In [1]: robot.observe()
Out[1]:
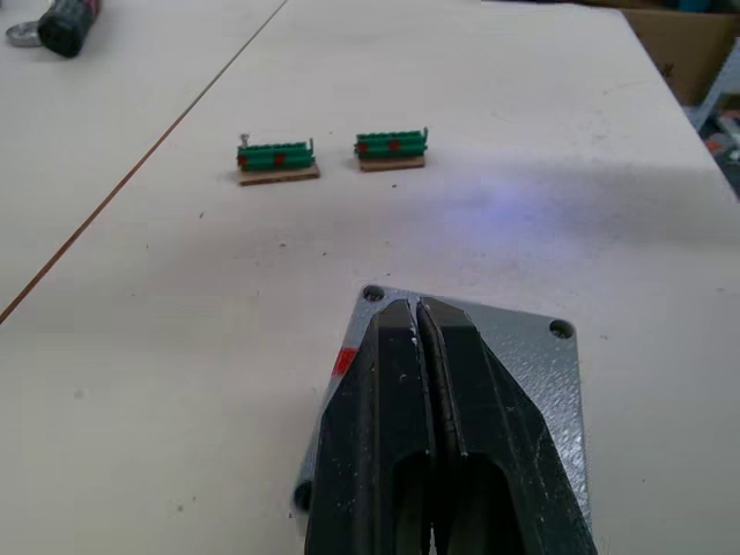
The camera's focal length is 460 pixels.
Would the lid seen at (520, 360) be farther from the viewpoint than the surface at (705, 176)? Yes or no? no
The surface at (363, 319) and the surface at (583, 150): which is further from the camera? surface at (583, 150)
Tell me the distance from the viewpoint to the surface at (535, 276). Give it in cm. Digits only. 24.1
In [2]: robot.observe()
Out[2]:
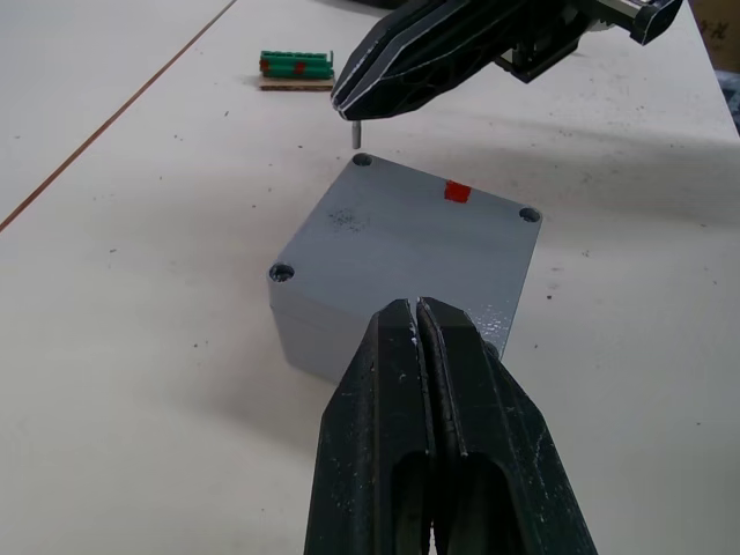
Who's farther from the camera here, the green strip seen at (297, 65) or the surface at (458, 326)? green strip seen at (297, 65)
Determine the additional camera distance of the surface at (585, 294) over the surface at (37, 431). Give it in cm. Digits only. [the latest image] 4.5
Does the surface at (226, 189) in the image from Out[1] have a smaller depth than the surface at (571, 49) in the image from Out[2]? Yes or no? no
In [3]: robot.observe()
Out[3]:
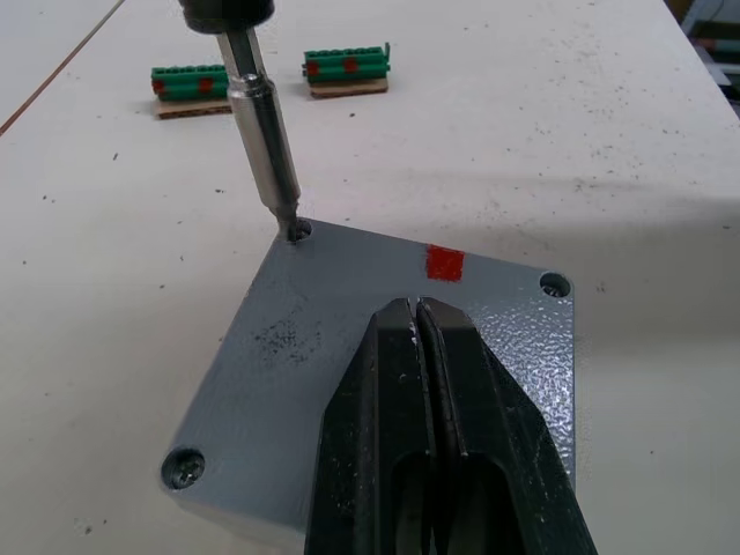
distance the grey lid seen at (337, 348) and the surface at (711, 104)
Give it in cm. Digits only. 30.3
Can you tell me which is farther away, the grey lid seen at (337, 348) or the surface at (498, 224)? surface at (498, 224)
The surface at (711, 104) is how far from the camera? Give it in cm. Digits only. 27.4
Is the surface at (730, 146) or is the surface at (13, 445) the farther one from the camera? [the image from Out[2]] surface at (730, 146)
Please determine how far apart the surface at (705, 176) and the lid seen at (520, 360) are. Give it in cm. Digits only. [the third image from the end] 28.2
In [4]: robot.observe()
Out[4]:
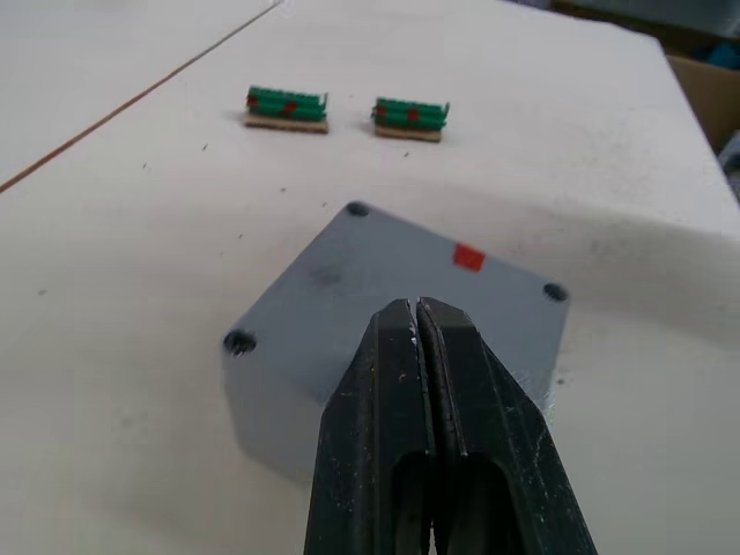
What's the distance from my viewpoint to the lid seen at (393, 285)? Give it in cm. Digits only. 12.7
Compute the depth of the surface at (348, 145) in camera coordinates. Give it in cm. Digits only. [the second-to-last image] 23.1
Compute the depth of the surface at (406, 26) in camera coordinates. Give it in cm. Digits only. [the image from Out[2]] 14.2
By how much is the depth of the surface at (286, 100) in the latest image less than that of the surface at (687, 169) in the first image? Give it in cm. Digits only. 4.7
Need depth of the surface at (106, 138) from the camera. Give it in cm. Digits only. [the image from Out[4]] 25.6
